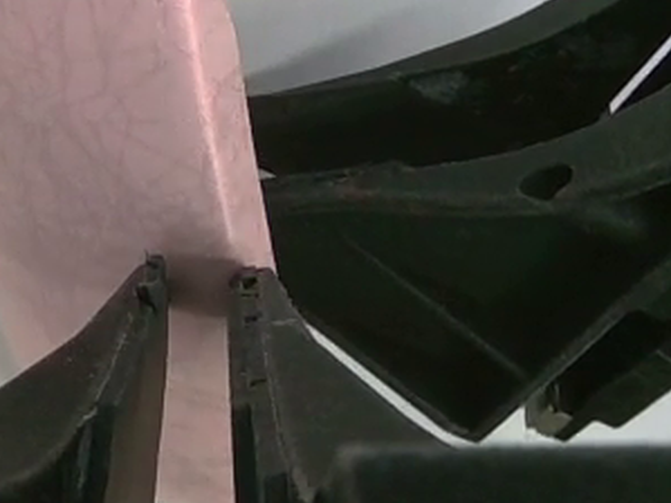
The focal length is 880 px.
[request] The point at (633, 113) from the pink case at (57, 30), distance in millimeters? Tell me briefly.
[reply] 99 millimeters or so.
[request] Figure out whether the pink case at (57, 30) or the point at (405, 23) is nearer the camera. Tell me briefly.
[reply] The pink case at (57, 30), it seems.
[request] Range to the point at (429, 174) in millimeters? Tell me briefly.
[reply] About 176 millimeters from the camera.
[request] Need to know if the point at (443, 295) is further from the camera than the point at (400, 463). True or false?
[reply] true
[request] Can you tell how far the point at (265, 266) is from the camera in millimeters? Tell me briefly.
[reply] Looks like 154 millimeters.
